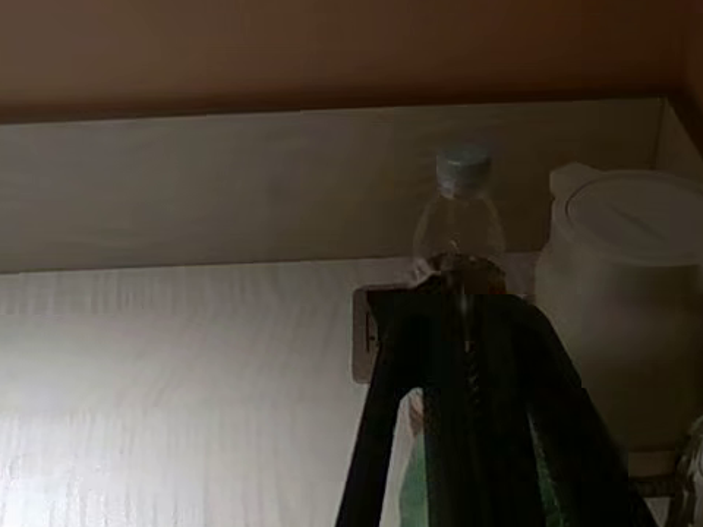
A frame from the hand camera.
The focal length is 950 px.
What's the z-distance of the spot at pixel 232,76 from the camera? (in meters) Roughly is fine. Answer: 0.82 meters or so.
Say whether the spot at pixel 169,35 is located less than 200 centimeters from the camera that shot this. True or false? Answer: true
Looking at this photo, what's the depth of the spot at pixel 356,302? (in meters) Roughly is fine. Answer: I'd estimate 0.83 meters.
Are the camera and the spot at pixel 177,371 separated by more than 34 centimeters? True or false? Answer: true
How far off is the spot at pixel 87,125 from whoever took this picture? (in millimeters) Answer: 818 millimeters, roughly.
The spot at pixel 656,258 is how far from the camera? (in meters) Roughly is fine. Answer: Somewhere near 0.54 meters.
